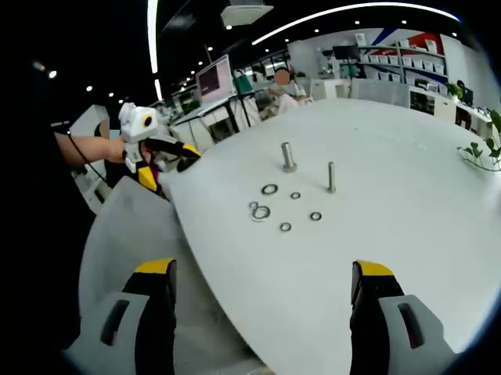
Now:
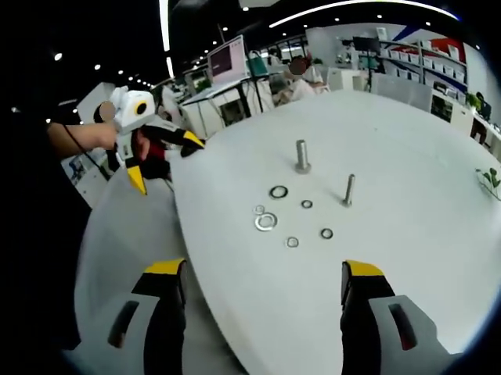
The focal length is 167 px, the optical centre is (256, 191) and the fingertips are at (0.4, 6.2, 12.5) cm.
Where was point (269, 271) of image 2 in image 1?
[267, 253]
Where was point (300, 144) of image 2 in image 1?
[284, 146]
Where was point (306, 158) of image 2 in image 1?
[291, 158]
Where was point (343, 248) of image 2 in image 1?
[332, 228]
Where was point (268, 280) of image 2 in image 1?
[266, 261]
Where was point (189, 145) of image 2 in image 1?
[188, 155]
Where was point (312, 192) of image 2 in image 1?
[300, 186]
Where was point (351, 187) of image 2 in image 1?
[332, 173]
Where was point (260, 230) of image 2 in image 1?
[256, 221]
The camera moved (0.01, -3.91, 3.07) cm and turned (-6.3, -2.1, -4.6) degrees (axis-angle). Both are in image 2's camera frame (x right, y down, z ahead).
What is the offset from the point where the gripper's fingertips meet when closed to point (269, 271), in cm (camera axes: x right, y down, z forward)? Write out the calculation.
Same point in image 1: (267, 253)
Lens distortion: too large to triangulate
Depth ≈ 19.6 cm
Right of the camera ≈ 1.7 cm
Down from the camera ≈ 10.3 cm
Offset = (right, down, depth) - fingertips = (1.7, 10.3, 19.6) - (0.4, 6.2, 12.5) = (1.3, 4.1, 7.1) cm
Would closing now pinch that exact spot? no
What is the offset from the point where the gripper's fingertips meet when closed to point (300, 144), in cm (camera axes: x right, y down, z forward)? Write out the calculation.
Same point in image 1: (284, 146)
Lens distortion: small
Without the rotation = (284, 146) rotated by (6.3, 2.1, 4.6) degrees = (296, 128)
Shift in y = 128 - 144 = -16 px
Pixels from centre = 128 - 191 = -63 px
Depth = (focal length · move down - pixels from centre · move ahead) / shift = (167 · (-3.91) - (-63) · 3.07) / (-16) = (-652.97 - (-193.41)) / (-16) = -459.56 / (-16) = 28.7 cm
Right of the camera ≈ 8.0 cm
Down from the camera ≈ -8.4 cm
Offset = (right, down, depth) - fingertips = (8.0, -8.4, 28.7) - (0.4, 6.2, 12.5) = (7.6, -14.6, 16.2) cm
Would closing now pinch that exact spot? no
